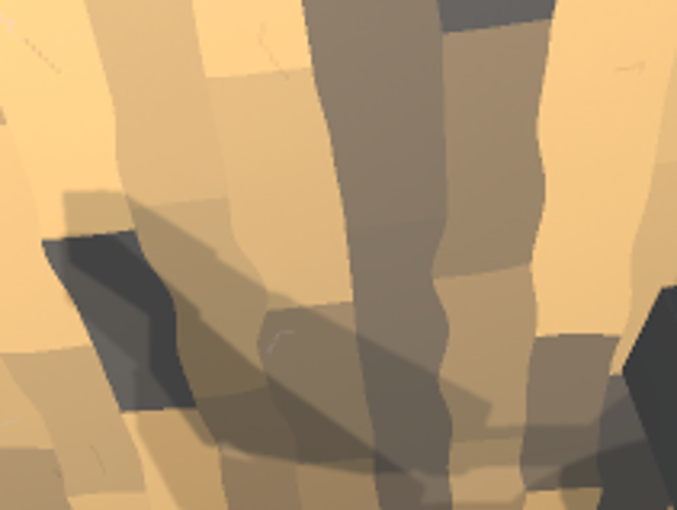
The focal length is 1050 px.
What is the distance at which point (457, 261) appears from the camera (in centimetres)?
19.8

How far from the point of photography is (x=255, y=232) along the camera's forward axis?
18.7 cm

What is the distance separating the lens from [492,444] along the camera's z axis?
0.808ft

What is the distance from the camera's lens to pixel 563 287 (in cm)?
20.6
